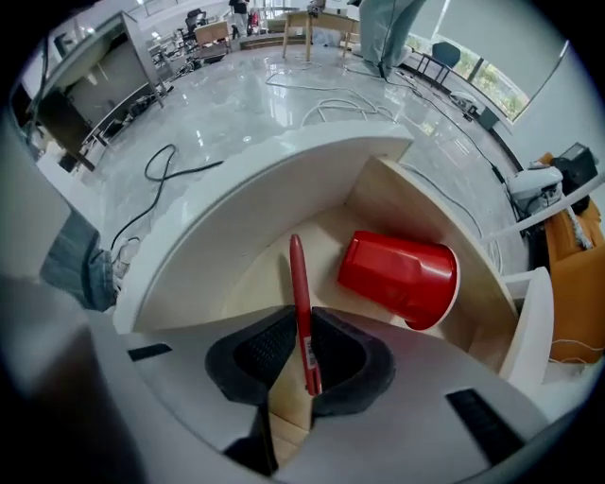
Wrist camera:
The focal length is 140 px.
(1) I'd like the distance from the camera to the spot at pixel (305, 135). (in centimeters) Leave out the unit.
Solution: 6.9
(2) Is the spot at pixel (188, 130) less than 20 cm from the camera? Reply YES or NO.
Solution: NO
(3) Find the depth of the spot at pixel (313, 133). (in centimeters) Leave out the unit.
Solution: 6.9
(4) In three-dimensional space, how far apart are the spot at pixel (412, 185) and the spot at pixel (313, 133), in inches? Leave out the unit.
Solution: 3.0
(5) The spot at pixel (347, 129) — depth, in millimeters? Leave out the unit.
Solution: 72
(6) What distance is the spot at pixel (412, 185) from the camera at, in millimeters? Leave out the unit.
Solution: 85
